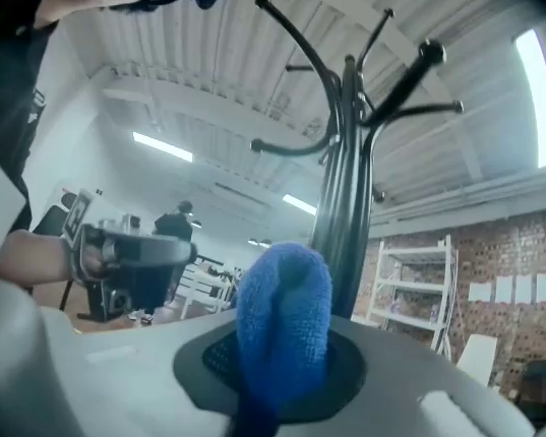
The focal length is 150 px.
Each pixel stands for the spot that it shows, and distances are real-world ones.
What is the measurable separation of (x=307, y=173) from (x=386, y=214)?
1.657 m

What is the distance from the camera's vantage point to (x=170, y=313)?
1.999m

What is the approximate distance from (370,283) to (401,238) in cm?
102.8

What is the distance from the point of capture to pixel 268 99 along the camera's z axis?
168.3cm

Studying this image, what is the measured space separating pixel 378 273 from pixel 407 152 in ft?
5.672

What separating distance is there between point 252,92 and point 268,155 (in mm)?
1169

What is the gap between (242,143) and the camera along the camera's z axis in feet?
8.501

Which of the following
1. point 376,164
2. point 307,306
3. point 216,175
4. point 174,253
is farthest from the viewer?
point 216,175

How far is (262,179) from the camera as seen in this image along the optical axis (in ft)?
11.662

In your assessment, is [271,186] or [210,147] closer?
[210,147]

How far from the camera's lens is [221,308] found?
7.412 feet

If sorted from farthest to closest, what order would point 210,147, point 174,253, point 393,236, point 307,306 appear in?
point 210,147 > point 393,236 > point 174,253 > point 307,306

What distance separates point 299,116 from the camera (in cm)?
179.2

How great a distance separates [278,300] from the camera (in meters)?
0.063

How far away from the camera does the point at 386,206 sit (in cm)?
247.2

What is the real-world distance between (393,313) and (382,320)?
702 millimetres

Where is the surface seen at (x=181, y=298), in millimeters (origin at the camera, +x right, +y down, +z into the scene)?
(-2077, 1767, 2894)

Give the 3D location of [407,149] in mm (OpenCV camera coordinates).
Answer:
(1732, -928, 1532)

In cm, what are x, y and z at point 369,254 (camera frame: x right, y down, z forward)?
(201.7, 73.1, 282.1)

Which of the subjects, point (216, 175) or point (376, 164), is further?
point (216, 175)

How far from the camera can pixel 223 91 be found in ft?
5.586

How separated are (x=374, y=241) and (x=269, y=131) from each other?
9.395 feet

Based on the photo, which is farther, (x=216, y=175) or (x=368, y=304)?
(x=216, y=175)
